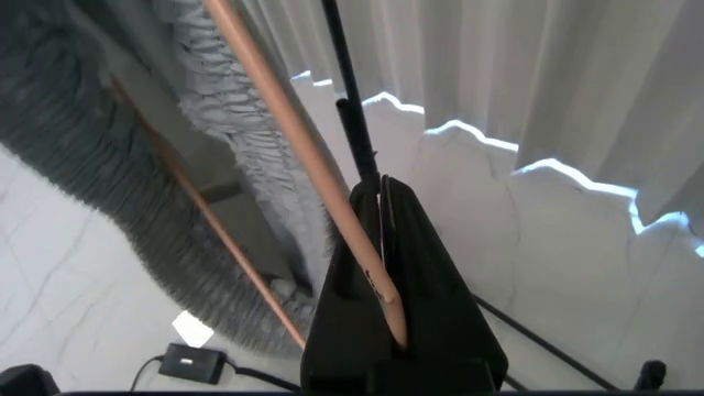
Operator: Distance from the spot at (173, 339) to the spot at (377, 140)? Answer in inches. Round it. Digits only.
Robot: 44
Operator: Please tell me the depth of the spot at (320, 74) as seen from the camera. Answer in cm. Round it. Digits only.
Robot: 187
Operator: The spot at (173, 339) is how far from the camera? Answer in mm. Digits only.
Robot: 1227
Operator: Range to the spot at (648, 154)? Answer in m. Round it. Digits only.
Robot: 1.03
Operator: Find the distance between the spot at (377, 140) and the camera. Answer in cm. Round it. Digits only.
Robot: 158
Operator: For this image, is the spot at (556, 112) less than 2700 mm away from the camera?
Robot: Yep
